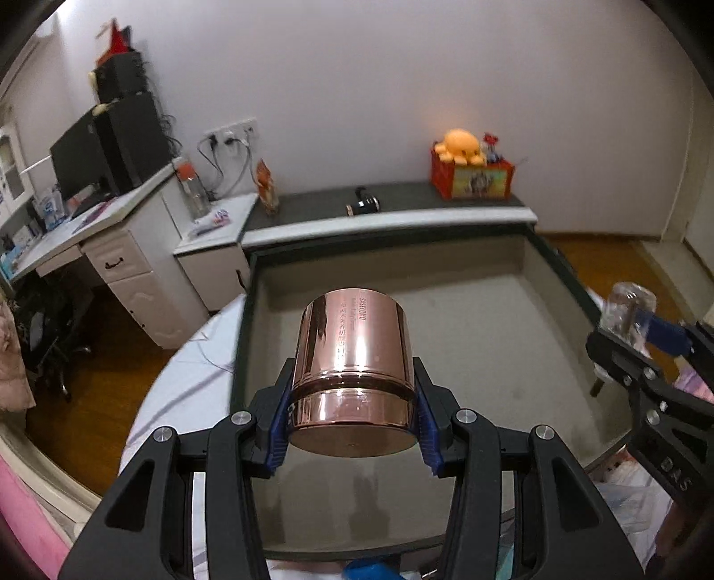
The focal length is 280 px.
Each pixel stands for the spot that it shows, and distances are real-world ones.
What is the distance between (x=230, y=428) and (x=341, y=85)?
1.17 metres

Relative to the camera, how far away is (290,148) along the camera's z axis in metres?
1.04

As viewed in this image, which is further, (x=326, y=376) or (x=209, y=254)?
(x=209, y=254)

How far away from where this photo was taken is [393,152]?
1076mm

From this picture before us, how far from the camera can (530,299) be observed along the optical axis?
23.7 cm

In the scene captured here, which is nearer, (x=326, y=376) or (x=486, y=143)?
(x=326, y=376)

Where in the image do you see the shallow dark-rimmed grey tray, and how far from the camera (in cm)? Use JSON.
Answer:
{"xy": [482, 339], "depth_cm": 21.6}

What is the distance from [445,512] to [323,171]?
1.22 metres

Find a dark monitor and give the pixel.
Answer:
[74,161]

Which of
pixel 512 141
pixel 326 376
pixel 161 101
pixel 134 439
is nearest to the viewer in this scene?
pixel 326 376

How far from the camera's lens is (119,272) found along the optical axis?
29.74 inches

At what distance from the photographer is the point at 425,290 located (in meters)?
0.26

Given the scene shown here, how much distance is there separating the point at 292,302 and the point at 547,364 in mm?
246

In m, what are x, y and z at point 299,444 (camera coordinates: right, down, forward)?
(-0.017, 0.050, 0.081)

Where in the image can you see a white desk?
(89, 241)

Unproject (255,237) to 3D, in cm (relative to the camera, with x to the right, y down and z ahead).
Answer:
(-34.8, -20.8, 95.7)

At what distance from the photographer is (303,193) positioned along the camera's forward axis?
1169mm

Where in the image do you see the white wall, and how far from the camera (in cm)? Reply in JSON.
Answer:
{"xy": [357, 89], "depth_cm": 87.6}

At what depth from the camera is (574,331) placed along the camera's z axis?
0.588 feet

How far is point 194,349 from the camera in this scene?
24.1cm

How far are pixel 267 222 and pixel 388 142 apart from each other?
2.006ft
